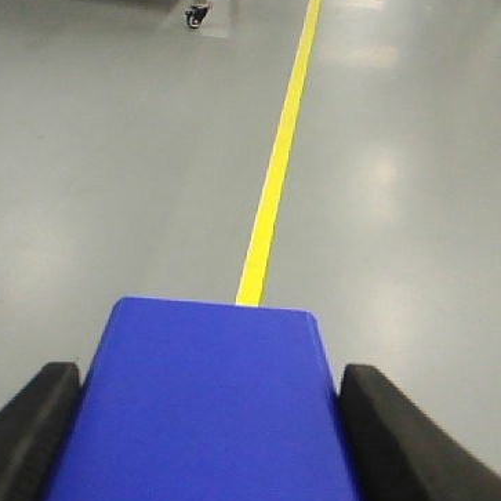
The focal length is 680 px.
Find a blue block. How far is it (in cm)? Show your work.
Location: (203, 480)
Endpoints: (65, 447), (344, 447)
Span in pixels = 344 - 65 = 279 px
Physical span: about 5.0 cm
Distance from the camera = focal length * physical span / span in pixels = 680 * 5.0 / 279 = 12.2 cm
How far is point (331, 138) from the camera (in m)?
2.320
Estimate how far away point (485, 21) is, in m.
3.362
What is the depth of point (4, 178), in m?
1.995
